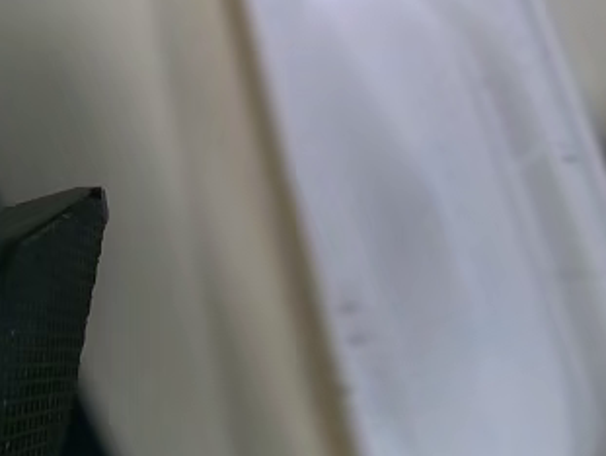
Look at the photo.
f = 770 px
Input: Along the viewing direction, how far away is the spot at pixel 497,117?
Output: 19.1 cm
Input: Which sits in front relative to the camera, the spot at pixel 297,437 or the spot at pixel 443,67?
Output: the spot at pixel 297,437
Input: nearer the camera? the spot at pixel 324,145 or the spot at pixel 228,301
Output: the spot at pixel 228,301
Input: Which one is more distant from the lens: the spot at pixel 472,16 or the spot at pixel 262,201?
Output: the spot at pixel 472,16
